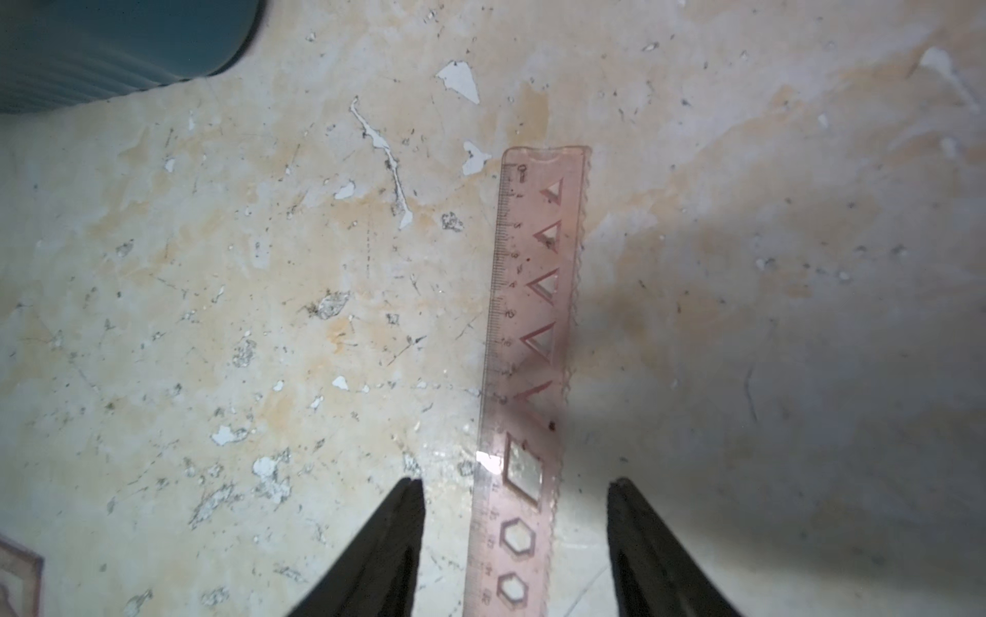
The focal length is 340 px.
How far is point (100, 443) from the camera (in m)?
0.200
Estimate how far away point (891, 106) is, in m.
0.096
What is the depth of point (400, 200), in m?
0.141
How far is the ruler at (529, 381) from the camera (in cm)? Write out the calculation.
Physical size ≈ 3.1 cm
Opposite edges: (483, 378), (566, 385)
Size in the image = √((566 − 483)² + (385 − 378)²) = 83 px
Distance from the camera = focal length × physical size ÷ size in the image = 340 × 3.1 ÷ 83 = 12.7 cm
